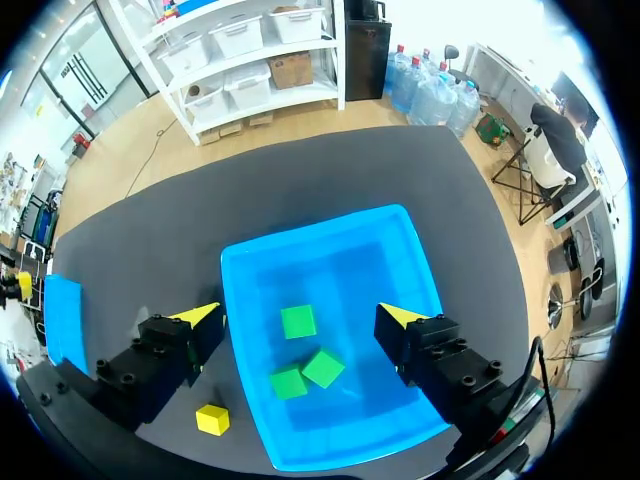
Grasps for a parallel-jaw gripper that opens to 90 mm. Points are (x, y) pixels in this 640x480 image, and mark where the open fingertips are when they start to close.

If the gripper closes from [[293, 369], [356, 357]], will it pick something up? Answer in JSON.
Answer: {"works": true}

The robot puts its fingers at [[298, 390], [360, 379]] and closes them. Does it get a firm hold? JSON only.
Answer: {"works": false, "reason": "slips"}

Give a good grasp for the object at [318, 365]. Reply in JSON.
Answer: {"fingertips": [[296, 369], [353, 357]]}

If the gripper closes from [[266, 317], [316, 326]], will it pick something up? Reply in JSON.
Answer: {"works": false, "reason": "blocked"}

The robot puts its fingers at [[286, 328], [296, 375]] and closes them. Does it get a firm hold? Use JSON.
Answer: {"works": false, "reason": "finger_hits_object"}

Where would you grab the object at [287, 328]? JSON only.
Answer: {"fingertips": [[279, 323], [326, 316]]}

